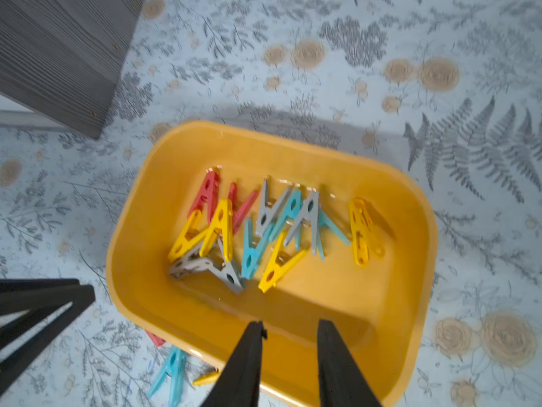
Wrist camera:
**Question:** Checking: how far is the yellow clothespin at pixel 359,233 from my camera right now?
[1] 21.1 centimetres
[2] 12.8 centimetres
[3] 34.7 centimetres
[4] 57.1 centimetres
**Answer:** 1

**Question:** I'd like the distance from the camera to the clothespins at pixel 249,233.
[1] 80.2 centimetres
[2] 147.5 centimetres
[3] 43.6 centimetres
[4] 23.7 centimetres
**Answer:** 4

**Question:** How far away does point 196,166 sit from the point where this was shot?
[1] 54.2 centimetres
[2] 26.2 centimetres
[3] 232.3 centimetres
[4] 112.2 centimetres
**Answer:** 2

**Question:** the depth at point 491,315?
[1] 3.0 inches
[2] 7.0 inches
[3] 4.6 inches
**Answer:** 2

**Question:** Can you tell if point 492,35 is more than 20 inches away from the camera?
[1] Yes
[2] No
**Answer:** 2

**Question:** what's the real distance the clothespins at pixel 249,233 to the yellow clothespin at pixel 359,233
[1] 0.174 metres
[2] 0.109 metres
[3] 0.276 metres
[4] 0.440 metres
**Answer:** 2

